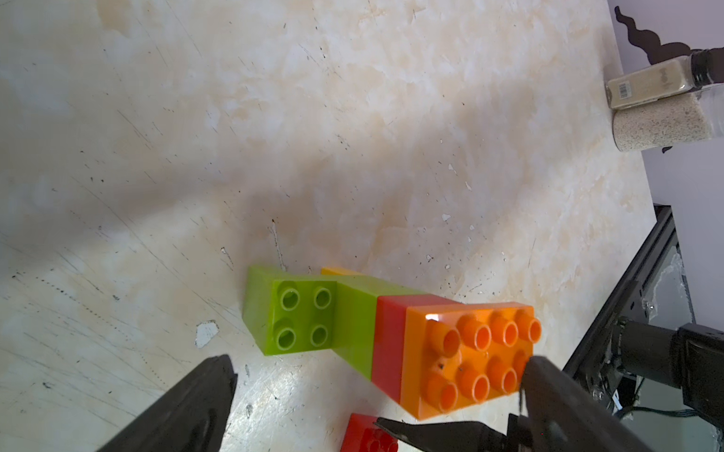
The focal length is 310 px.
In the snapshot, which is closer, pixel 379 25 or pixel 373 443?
pixel 373 443

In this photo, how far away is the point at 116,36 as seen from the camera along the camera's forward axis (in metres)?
0.159

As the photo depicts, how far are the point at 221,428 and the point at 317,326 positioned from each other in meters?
0.059

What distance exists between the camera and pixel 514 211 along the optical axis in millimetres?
332

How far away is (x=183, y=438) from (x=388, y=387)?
6.7 centimetres

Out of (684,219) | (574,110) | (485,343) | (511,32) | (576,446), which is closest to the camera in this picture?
(576,446)

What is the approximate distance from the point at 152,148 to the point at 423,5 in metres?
0.241

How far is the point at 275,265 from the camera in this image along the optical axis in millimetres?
204

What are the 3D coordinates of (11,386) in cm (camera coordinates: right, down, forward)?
(-15.1, 6.4, 14.7)

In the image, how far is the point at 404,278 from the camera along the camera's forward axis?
25.7cm

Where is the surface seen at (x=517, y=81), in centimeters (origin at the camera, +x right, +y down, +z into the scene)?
(17.5, -15.3, 33.6)

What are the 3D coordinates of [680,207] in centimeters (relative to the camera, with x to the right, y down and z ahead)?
(59.3, -3.4, 56.3)

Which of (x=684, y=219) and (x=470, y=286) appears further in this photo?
(x=684, y=219)

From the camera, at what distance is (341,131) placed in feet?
0.741

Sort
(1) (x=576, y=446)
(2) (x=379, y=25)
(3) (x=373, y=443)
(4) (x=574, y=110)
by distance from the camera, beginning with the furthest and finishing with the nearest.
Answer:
1. (4) (x=574, y=110)
2. (2) (x=379, y=25)
3. (3) (x=373, y=443)
4. (1) (x=576, y=446)

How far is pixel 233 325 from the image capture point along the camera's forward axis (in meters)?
0.193

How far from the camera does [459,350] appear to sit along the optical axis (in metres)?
0.111

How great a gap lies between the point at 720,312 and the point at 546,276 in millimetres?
544

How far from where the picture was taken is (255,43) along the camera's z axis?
19.4 centimetres

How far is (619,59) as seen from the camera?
47.5 centimetres

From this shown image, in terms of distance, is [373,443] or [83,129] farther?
[373,443]

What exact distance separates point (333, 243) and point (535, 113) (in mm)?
291

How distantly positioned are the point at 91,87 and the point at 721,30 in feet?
2.471
